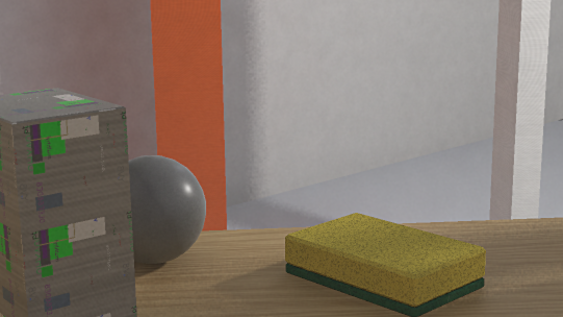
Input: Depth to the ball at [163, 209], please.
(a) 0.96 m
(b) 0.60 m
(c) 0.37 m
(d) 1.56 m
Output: b
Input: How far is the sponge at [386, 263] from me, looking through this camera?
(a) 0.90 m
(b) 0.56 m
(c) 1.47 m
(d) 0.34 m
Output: b
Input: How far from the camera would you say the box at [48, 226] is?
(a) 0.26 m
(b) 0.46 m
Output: b
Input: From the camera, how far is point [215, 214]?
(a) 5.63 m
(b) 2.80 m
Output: b
